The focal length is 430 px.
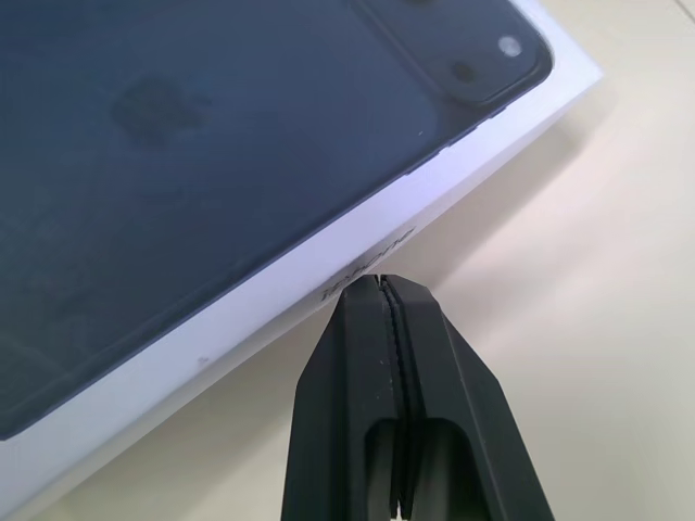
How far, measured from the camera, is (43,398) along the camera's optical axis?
0.229 feet

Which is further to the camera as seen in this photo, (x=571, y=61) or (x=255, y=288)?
(x=571, y=61)

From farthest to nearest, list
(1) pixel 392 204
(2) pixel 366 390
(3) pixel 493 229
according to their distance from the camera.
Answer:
(3) pixel 493 229 > (1) pixel 392 204 > (2) pixel 366 390

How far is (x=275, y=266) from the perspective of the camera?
80mm

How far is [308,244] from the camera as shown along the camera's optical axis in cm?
8.3

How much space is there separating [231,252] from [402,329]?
3.6cm

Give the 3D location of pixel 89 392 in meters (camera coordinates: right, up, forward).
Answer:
(-0.041, -0.022, 0.070)

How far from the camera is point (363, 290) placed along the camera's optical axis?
0.255 feet

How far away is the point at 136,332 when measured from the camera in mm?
76

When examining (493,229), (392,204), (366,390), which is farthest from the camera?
(493,229)

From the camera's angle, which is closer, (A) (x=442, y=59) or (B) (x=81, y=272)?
(B) (x=81, y=272)

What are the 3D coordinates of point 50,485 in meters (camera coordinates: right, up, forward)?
(-0.046, -0.036, 0.067)

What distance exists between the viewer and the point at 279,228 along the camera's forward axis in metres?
0.086

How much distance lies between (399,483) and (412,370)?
0.017 meters

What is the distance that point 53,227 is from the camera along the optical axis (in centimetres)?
7.8

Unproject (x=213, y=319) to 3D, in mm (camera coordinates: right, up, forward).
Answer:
(-23, -10, 75)

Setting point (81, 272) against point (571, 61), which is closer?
point (81, 272)

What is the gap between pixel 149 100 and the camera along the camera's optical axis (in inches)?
3.41

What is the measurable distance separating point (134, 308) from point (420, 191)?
61 mm

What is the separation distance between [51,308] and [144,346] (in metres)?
0.019

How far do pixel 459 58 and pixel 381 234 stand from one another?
5.4 centimetres

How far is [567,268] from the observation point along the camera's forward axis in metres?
0.135
